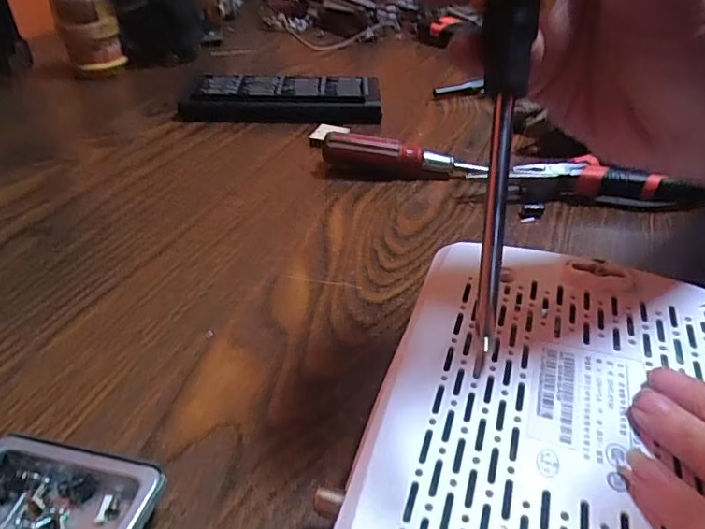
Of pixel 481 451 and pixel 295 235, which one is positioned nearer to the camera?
pixel 481 451

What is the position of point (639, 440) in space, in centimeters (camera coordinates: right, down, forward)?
(8.6, 5.3, 15.9)

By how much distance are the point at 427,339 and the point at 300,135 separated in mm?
244

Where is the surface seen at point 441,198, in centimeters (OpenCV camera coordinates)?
(5.6, -4.1, 33.2)

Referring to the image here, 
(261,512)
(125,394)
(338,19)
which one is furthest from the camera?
(338,19)

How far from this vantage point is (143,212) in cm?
31.0

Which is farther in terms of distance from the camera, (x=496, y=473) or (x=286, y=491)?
(x=286, y=491)

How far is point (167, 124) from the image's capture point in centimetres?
39.5

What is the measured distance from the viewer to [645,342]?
0.190 m

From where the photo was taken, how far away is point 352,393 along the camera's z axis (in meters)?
0.215

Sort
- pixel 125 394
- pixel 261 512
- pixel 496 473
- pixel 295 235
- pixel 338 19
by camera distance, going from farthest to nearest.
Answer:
pixel 338 19, pixel 295 235, pixel 125 394, pixel 261 512, pixel 496 473

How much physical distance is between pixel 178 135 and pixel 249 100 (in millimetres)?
61

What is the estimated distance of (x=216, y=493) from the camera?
0.593ft

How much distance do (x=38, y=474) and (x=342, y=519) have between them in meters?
0.107

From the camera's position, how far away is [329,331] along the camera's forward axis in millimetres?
241

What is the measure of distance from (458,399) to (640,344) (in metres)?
0.072

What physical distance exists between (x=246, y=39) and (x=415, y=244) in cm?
37.5

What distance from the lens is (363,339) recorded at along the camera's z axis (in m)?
0.238

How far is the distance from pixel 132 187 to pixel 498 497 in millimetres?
279

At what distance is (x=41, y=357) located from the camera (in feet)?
0.735

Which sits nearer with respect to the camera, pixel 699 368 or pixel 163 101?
pixel 699 368

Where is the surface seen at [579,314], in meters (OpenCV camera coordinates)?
(0.086, 0.019, 0.202)

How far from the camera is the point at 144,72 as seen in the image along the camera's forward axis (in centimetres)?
47.3
